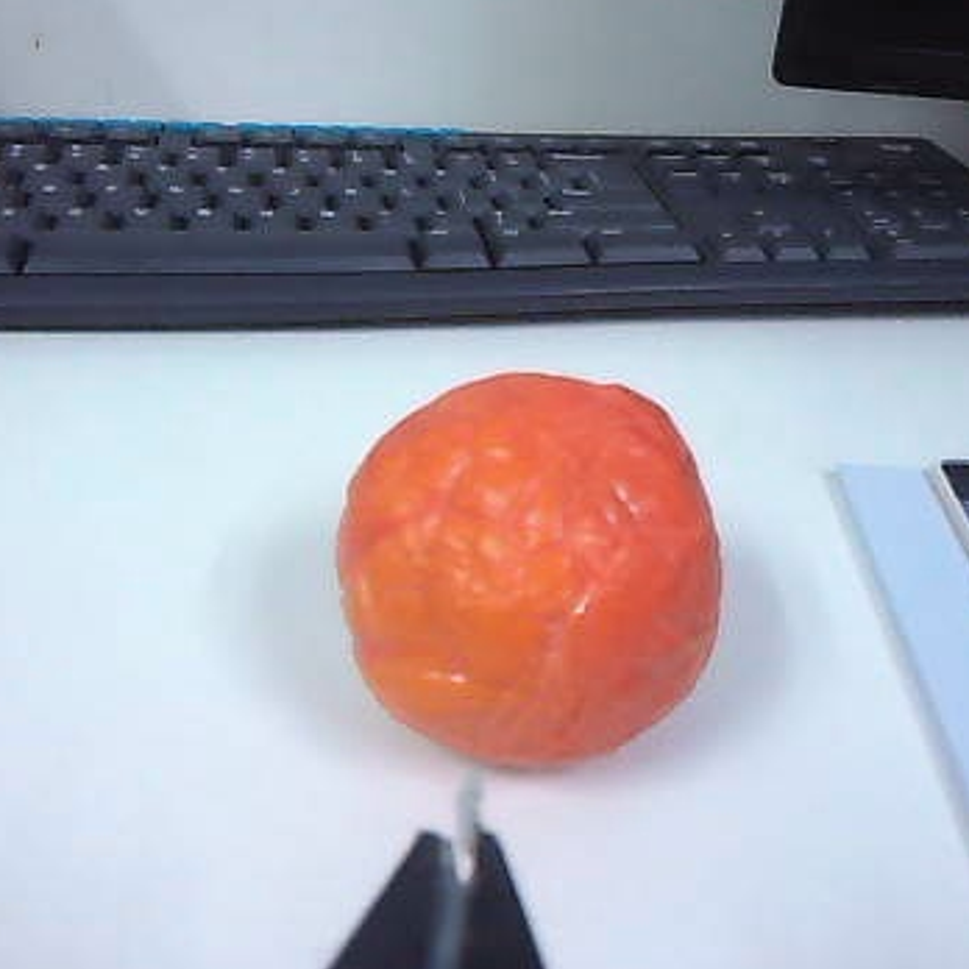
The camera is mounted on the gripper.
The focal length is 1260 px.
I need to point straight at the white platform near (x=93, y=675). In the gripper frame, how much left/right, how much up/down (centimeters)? left 9.2 centimeters; down 10.0 centimeters
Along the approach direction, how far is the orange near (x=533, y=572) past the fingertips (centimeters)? 10.9 centimeters
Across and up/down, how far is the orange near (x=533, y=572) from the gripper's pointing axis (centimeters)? left 0.1 centimeters; down 5.7 centimeters
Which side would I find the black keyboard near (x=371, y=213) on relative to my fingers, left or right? left
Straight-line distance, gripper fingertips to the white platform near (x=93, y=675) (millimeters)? 188 millimeters
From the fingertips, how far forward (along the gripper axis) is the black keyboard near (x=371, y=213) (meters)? 0.332 meters
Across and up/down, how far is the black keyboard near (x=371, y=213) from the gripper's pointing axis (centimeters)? left 6.6 centimeters; down 8.0 centimeters
